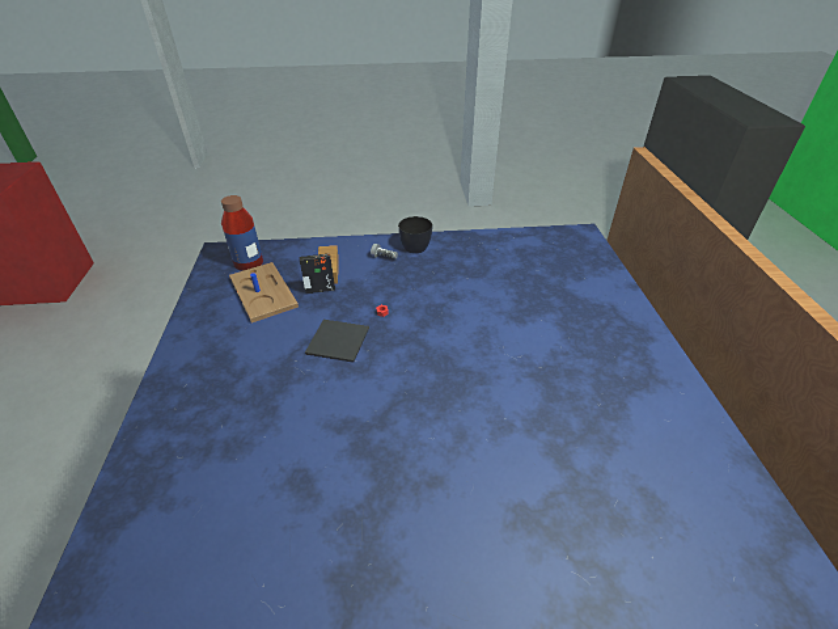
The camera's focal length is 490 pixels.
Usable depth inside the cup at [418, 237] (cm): 4.1
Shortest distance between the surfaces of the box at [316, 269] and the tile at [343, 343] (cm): 7.0
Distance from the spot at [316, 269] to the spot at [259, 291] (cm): 9.8
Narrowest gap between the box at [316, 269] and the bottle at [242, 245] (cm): 11.2
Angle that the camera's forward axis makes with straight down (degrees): 49
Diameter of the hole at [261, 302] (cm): 3.6
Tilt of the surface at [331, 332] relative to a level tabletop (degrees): 0
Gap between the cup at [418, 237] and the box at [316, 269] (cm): 14.2
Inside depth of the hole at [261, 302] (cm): 0.4
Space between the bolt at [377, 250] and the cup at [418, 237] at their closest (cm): 2.2
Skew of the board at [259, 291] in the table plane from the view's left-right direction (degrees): 60
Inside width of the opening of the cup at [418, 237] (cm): 5.6
